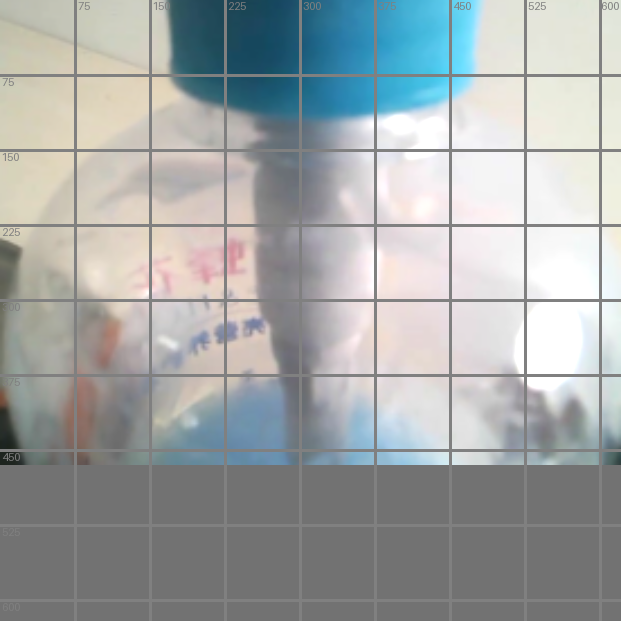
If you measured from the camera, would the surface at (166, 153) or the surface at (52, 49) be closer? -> Measured from the camera, the closer of the surface at (166, 153) and the surface at (52, 49) is the surface at (166, 153).
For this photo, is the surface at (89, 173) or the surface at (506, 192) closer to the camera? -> Looking at the surface at (89, 173) and the surface at (506, 192), the camera sits closer to the surface at (89, 173).
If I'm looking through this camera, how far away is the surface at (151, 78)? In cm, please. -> The distance between the lens and the surface at (151, 78) is 48.1 centimeters.
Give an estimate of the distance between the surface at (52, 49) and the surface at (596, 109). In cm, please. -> distance from the surface at (52, 49) to the surface at (596, 109) is roughly 49.6 centimeters
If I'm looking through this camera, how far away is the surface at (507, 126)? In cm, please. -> The surface at (507, 126) has a depth from the camera of 48.5 centimeters.
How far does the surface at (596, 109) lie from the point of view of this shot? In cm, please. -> Relative to the camera, the surface at (596, 109) sits at a depth of 46.2 centimeters.
